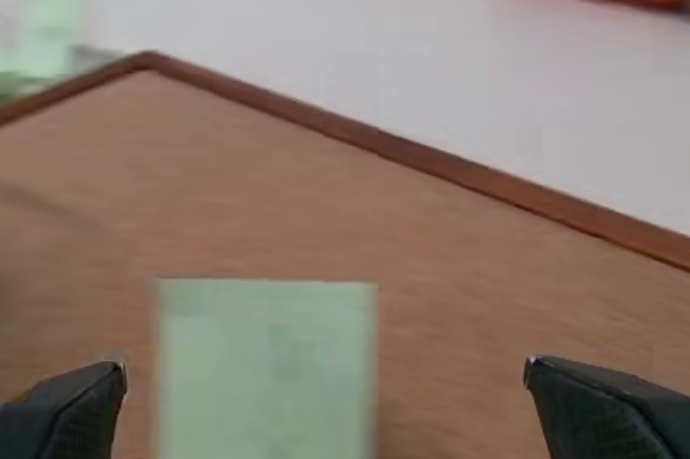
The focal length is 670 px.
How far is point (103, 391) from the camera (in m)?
0.092
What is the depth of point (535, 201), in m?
0.258
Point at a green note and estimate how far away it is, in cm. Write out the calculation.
Position in the image: (266, 362)
Opposite edges: (158, 431), (372, 440)
Size in the image = sqrt((372 - 158)^2 + (440 - 431)^2) = 214 px
Real size ≈ 5.1 cm
Distance = focal length * real size / size in the image = 670 * 5.1 / 214 = 16.0 cm
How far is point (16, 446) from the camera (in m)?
0.071
